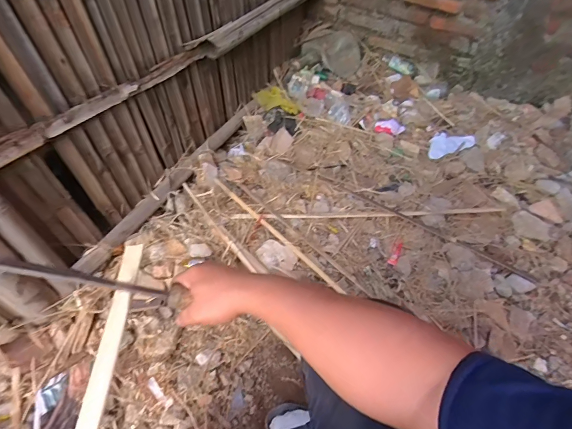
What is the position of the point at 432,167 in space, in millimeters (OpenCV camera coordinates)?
(485, -156, 1166)

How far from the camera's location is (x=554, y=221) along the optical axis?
1.00 metres

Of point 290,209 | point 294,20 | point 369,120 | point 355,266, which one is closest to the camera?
point 355,266

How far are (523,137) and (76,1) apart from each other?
4.464 feet

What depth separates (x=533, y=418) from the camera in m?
0.25

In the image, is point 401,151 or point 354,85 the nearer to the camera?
point 401,151

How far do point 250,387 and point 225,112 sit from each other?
886mm

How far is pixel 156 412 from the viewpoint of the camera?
70.9 centimetres

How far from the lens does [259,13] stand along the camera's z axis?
3.801 ft

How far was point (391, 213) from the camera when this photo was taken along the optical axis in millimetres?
1019

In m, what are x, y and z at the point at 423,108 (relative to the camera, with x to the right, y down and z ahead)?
(0.530, -0.410, 1.360)

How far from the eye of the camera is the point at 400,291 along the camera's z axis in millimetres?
906

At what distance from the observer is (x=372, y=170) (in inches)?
46.38

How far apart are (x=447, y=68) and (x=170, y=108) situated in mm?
1200

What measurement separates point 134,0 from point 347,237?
0.78 metres

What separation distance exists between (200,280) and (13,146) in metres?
0.49

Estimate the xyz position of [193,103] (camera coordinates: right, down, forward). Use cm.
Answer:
(-28.2, -34.0, 107.3)

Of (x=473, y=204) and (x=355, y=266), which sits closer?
(x=355, y=266)

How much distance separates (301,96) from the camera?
133.7 centimetres

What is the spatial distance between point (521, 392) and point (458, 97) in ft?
4.68

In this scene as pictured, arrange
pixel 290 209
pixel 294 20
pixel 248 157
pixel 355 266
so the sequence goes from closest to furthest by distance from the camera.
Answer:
pixel 355 266 → pixel 290 209 → pixel 248 157 → pixel 294 20

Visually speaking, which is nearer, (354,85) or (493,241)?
(493,241)

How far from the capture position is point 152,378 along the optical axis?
752 mm
